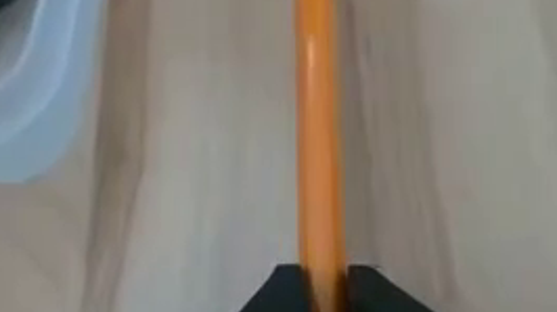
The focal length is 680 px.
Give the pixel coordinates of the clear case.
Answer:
(42, 114)

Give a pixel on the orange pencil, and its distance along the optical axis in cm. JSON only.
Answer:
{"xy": [319, 74], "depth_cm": 12.6}

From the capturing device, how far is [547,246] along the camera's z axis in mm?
126

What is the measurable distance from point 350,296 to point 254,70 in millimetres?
62

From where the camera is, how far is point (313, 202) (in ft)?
0.38

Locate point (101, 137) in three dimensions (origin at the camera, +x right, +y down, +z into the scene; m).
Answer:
(-0.036, -0.004, 0.137)

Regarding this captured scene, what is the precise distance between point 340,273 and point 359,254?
19 mm

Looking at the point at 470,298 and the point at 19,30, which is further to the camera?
the point at 19,30

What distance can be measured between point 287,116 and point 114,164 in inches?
1.42

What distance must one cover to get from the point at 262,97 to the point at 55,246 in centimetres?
5.0

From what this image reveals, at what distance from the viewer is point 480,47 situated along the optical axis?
0.14 meters

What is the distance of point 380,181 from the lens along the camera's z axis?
0.13 metres

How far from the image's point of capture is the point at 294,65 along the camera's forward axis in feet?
0.47

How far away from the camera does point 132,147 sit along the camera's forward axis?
13.6 cm

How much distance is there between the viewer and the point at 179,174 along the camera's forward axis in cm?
13.4

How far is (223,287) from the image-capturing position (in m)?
0.12

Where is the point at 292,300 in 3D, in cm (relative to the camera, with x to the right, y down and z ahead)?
(0.2, 2.0, 9.1)
